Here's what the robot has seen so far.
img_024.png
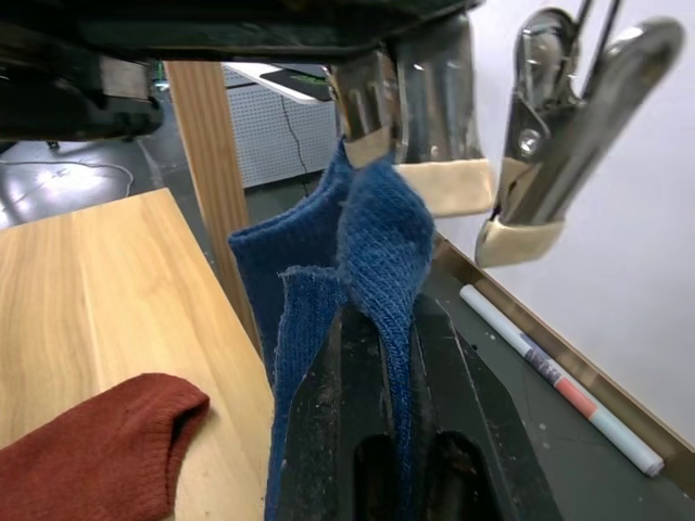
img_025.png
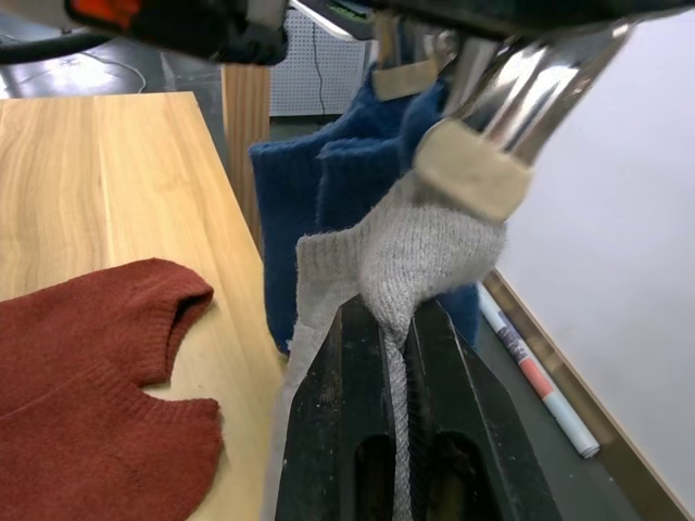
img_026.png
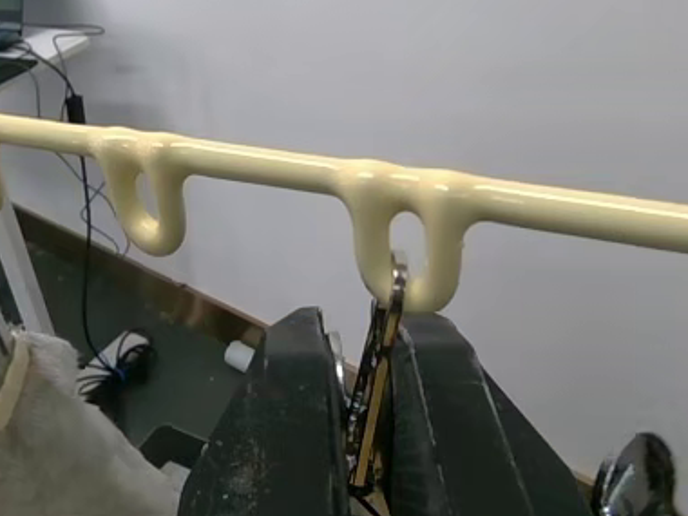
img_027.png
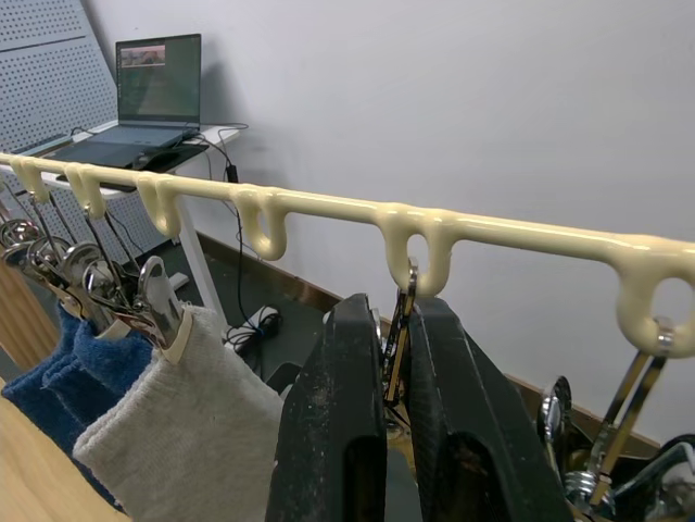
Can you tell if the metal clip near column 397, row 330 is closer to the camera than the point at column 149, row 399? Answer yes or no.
Yes

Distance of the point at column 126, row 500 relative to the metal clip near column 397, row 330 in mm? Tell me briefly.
Around 137 mm, point to point.

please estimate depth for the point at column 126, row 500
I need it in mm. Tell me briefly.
155 mm or so.

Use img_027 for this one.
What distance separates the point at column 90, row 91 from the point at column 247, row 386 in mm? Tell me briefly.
Straight line: 1521 mm.

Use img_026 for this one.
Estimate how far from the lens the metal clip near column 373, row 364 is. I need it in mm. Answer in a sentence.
It's 89 mm away.

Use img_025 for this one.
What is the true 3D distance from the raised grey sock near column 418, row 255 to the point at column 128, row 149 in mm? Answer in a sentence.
The distance is about 379 mm.

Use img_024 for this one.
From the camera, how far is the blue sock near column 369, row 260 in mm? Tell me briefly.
Maybe 78 mm.

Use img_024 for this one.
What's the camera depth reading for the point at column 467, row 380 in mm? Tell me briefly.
Depth: 64 mm.

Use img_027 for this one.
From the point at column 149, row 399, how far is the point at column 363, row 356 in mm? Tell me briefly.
About 110 mm apart.

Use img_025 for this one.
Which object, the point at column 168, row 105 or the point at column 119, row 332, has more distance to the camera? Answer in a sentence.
It would be the point at column 168, row 105.

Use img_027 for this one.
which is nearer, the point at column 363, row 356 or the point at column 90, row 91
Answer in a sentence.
Pretty sure it's the point at column 363, row 356.

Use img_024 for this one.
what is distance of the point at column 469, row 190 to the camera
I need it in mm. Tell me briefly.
Estimated at 85 mm.

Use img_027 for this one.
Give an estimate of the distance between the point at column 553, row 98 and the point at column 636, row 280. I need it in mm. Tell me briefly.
665 mm or so.

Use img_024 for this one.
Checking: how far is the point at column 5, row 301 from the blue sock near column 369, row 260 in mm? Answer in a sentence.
I'd say 384 mm.

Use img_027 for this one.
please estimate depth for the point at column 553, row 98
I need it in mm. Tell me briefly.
Around 633 mm.

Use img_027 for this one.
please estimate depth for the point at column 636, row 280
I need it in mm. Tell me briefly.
72 mm.

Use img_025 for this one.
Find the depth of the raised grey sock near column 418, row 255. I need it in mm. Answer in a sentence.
The depth is 79 mm.

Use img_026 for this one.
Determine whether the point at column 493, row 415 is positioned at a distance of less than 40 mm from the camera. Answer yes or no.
No

